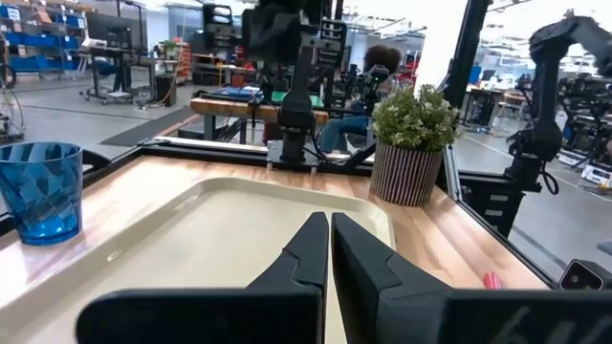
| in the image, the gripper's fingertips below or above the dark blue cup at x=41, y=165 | below |
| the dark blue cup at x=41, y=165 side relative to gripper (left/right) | left |
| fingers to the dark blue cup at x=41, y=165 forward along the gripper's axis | 236 mm |
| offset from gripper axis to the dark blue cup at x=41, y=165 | left by 317 mm, down by 55 mm |
